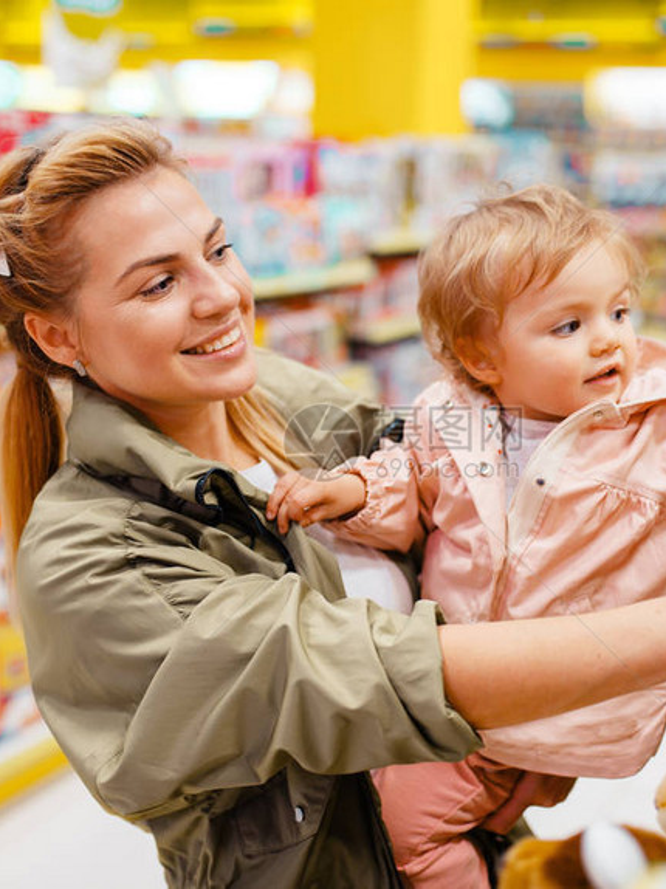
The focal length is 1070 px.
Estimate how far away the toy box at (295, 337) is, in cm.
372.9
